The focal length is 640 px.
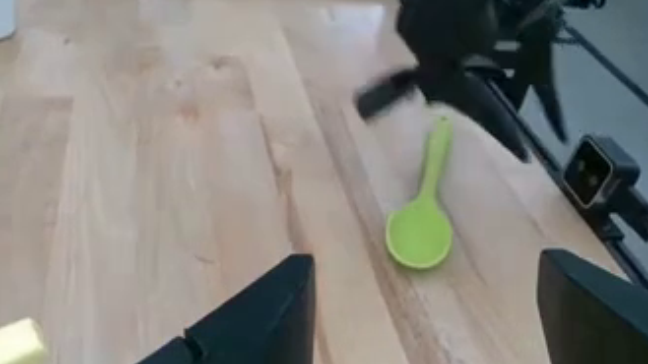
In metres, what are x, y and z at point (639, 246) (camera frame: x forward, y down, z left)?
(0.473, 0.050, -0.241)

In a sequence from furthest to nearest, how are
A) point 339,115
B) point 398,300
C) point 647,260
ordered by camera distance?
point 339,115, point 647,260, point 398,300

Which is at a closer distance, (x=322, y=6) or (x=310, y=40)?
(x=310, y=40)

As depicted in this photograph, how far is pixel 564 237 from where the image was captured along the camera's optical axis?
0.451 meters

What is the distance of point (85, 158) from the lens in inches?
17.25

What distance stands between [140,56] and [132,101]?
0.244 ft

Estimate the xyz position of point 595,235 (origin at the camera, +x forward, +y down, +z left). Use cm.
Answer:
(45.7, 3.9, -20.0)

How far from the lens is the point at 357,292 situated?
0.379 metres

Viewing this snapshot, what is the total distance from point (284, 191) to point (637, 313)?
37.0cm

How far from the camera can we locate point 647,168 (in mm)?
2238

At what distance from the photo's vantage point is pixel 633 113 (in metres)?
2.566

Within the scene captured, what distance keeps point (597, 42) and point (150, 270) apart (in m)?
3.179

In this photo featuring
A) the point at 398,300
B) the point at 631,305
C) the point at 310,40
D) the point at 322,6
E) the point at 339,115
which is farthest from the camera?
the point at 322,6

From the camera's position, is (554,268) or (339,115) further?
(339,115)

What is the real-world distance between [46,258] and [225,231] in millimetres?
101

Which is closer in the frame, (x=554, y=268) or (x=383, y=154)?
(x=554, y=268)

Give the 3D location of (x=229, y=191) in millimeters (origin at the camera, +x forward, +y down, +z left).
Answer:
(433, 6, 62)

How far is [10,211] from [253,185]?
0.148 metres

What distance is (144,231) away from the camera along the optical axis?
0.392 metres

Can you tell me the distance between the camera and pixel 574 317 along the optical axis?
8.9 centimetres

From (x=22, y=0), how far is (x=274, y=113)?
277 millimetres

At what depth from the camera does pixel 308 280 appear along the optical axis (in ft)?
0.313

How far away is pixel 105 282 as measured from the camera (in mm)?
357
